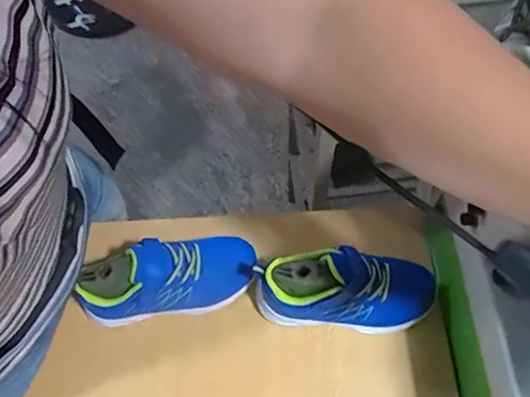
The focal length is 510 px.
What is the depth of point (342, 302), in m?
0.499
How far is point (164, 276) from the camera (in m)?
0.517
